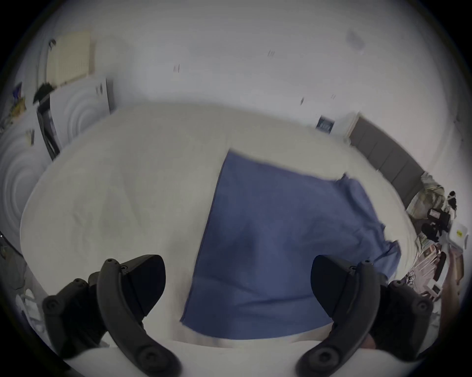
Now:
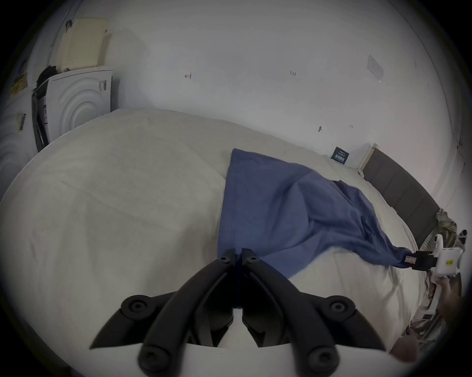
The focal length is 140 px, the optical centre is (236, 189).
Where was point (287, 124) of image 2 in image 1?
[271, 100]
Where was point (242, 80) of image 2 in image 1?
[225, 66]
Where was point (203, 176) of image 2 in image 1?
[198, 146]
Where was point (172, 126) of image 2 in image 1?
[170, 114]
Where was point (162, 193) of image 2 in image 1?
[173, 158]
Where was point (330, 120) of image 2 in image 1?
[311, 92]
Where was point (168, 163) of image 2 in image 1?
[173, 140]
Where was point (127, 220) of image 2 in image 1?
[153, 175]
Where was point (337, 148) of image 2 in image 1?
[322, 117]
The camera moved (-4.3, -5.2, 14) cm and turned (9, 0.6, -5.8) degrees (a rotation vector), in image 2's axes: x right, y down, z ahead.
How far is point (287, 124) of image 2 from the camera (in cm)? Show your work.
Match in image 1: (271, 100)
Lens distortion: too large to triangulate
Depth by eye ≈ 85.8 cm
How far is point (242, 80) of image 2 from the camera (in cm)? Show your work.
Match in image 1: (225, 66)
Lens distortion: too large to triangulate
Depth by eye ≈ 70.3 cm
